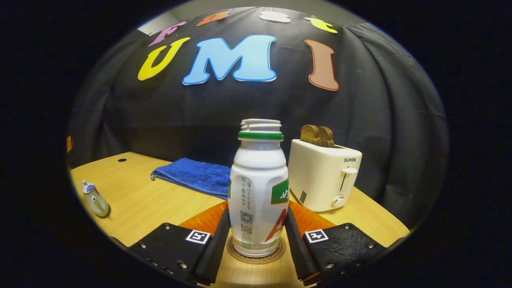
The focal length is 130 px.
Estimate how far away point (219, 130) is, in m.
0.422
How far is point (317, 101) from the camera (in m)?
0.395
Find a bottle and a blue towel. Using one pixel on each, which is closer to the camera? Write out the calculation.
Bottle: at (258, 190), depth ≈ 8.3 cm
Blue towel: at (201, 176), depth ≈ 34.5 cm
Comparison: 8.3 < 34.5
Closer to the camera: bottle
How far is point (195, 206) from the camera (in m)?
0.236
